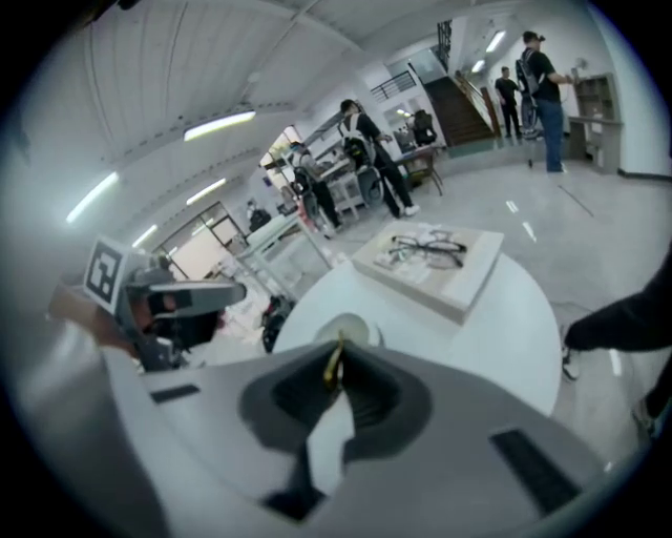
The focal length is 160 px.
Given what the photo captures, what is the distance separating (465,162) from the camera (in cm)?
209.9

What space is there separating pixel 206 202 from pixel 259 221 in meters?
3.851

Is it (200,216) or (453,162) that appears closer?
(453,162)

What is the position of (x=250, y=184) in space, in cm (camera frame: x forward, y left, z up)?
(546.9, 365.0, 325.4)

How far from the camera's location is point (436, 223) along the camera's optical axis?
1.575 meters

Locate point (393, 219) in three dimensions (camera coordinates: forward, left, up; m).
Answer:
(2.173, -0.766, 0.662)

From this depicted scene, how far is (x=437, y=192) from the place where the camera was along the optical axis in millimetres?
2146

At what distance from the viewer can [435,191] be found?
7.229 feet

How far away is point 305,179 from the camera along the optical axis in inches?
96.96

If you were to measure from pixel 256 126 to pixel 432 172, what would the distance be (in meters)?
3.949

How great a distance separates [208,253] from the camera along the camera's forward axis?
476.0 centimetres

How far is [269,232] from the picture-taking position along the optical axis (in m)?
1.218

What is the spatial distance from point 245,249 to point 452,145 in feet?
17.742

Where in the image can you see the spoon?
(334,364)

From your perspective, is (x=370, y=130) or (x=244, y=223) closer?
(x=370, y=130)

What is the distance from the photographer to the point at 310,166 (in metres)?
2.337

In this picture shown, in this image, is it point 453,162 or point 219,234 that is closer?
point 453,162

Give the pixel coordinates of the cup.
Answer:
[353, 328]

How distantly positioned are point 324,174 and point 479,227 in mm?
3058
